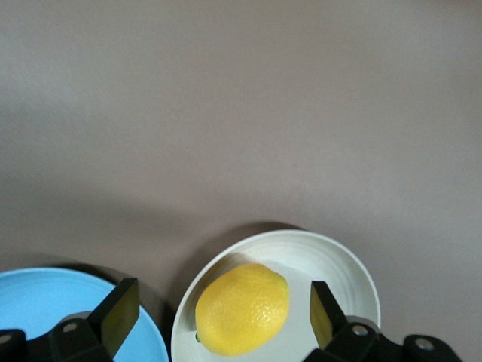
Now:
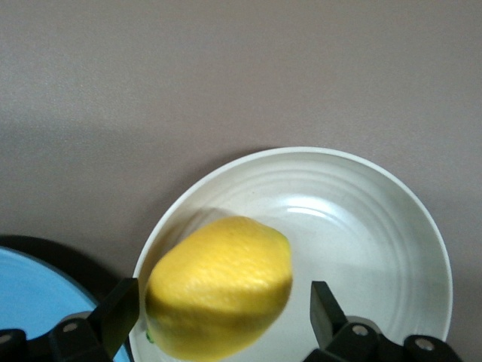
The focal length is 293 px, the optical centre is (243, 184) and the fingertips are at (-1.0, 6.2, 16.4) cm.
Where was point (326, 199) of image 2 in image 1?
[308, 260]
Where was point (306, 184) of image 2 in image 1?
[296, 249]
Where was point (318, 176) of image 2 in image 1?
[305, 246]
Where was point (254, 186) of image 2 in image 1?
[263, 247]
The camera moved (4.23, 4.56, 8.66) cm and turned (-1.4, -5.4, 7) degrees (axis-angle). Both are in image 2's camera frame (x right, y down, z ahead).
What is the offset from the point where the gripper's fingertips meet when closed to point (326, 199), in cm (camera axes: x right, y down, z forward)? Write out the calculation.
Same point in image 1: (308, 260)
Lens distortion: small
Without the rotation = (308, 260) rotated by (1.4, 5.4, -7) degrees = (346, 244)
Parallax in y = 244 - 199 = 45 px
Pixels from centre = 244 - 184 = 60 px
Depth = (focal length * move down - pixels from centre * move ahead) / parallax = (293 * 4.56 - 60 * 8.66) / 45 = (1336.08 - 519.6) / 45 = 816.48 / 45 = 18.1 cm
Right of the camera = (x - centre x) * depth / focal length = (326 - 243) * 18.1 / 293 = 5.1 cm
Down from the camera = (y - centre y) * depth / focal length = (199 - 184) * 18.1 / 293 = 0.9 cm
Offset = (right, down, depth) - fingertips = (5.1, 0.9, 18.1) - (-1.0, 6.2, 16.4) = (6.1, -5.3, 1.7) cm
Between the fingers? no
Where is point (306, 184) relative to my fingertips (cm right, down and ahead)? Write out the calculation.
Same point in image 1: (296, 249)
Lens distortion: small
Without the rotation = (296, 249) rotated by (1.4, 5.4, -7) degrees = (332, 234)
Parallax in y = 234 - 184 = 50 px
Pixels from centre = 234 - 184 = 50 px
Depth = (focal length * move down - pixels from centre * move ahead) / parallax = (293 * 4.56 - 50 * 8.66) / 50 = (1336.08 - 433) / 50 = 903.08 / 50 = 18.1 cm
Right of the camera = (x - centre x) * depth / focal length = (306 - 243) * 18.1 / 293 = 3.9 cm
Down from the camera = (y - centre y) * depth / focal length = (184 - 184) * 18.1 / 293 = 0.0 cm
Offset = (right, down, depth) - fingertips = (3.9, 0.0, 18.1) - (-1.0, 6.2, 16.4) = (4.9, -6.2, 1.7) cm
Between the fingers? no
